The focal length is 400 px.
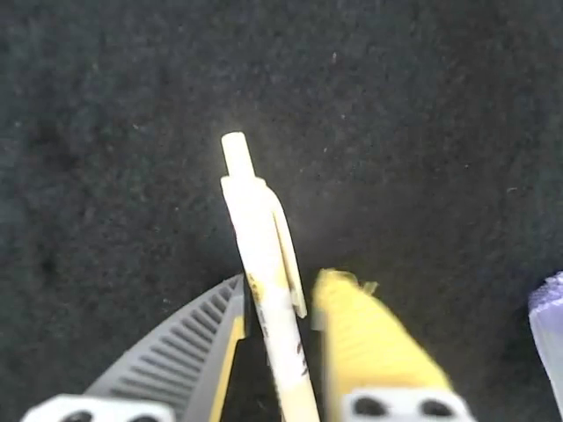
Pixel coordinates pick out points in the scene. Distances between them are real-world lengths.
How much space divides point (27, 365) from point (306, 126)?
13.5 cm

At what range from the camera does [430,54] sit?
0.130 metres

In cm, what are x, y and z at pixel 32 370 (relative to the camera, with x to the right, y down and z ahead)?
(-9.0, 6.1, 15.0)

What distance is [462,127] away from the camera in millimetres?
139

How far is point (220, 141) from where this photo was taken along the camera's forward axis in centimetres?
13.2

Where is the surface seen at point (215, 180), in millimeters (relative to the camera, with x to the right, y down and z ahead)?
(-19, -9, 136)

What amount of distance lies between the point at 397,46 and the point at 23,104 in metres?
0.118

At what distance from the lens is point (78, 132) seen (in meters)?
0.126

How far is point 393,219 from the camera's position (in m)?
0.147

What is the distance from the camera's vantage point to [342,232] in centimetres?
14.6

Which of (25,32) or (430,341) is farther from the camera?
(430,341)

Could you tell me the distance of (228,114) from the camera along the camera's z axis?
0.130 metres

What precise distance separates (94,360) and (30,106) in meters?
0.094

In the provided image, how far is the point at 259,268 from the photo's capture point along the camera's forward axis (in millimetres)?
122

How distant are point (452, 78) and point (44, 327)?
0.167 metres

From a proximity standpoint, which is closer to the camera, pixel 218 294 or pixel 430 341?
pixel 218 294
